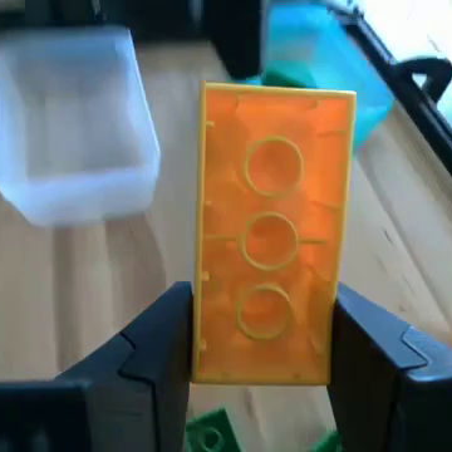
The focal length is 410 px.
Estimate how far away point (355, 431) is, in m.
0.07
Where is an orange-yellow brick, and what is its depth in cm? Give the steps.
Position in the image: (278, 285)
Edge pixels: (261, 384), (278, 88)
Size in pixels = sqrt((278 - 261)**2 + (384 - 88)**2) = 296 px
Physical size ~ 6.5 cm
Depth = focal length * physical size / size in pixels = 410 * 6.5 / 296 = 9.0 cm
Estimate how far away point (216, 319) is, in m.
0.09
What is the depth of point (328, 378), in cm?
8.7
